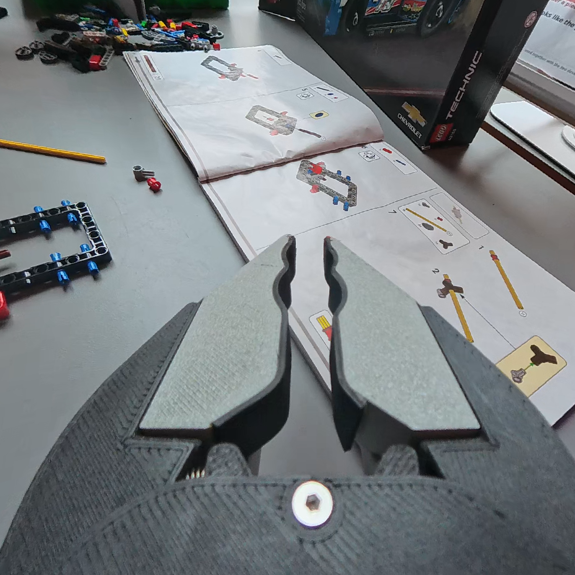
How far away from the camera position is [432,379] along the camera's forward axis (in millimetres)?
73

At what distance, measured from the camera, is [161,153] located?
0.298 m

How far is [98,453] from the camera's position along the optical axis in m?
0.064

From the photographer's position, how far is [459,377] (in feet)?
0.238

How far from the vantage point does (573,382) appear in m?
0.191

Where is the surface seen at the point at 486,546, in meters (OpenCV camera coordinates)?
(0.027, 0.035, 0.045)

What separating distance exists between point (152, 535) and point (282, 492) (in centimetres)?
1.8

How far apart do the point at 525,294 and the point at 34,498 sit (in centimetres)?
27.1

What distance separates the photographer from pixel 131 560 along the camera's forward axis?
48 mm

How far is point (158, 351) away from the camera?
8.3cm

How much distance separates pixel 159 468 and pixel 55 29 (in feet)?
1.893

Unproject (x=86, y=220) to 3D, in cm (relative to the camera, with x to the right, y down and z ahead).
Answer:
(-13.6, -4.7, 24.0)

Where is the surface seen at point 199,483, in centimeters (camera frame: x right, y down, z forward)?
(-1.3, 3.0, 5.5)

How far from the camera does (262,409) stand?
7.1cm

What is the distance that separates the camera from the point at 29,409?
0.173 metres
